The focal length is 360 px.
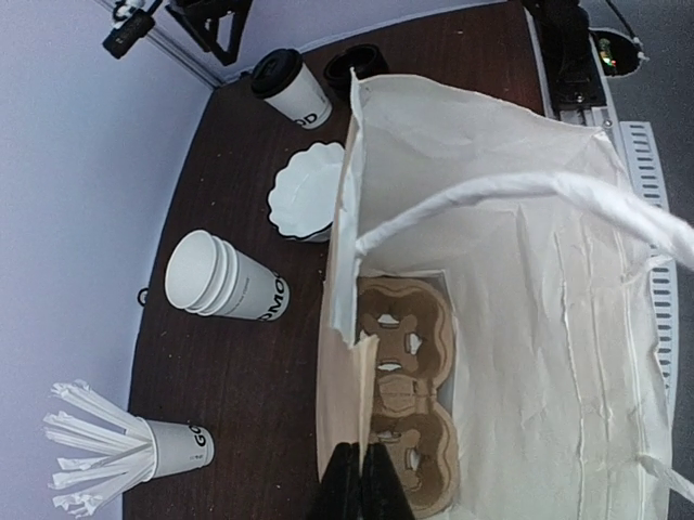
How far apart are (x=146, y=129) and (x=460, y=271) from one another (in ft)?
2.327

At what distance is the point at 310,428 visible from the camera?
401mm

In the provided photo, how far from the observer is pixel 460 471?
1.006ft

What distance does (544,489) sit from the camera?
0.887ft

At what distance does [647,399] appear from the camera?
24.3 centimetres

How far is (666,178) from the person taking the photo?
278mm

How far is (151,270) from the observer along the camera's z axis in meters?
0.697

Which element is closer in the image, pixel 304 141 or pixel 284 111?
pixel 284 111

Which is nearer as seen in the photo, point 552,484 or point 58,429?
point 552,484

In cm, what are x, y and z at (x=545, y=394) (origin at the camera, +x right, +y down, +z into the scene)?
(17.9, 11.7, 30.1)

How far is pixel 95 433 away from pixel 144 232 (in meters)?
0.444

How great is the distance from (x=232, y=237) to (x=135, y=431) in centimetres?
33.0

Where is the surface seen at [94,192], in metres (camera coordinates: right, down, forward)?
(-0.513, -0.155, 0.577)

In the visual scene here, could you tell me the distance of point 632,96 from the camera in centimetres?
31.3

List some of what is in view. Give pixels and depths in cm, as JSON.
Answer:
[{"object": "bag", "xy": [521, 325], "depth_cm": 33.0}, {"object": "cup carrier", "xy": [407, 401], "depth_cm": 33.1}]

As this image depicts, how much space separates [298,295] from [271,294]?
0.137 ft

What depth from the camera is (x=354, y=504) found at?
0.214ft

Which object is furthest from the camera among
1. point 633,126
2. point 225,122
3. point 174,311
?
point 225,122
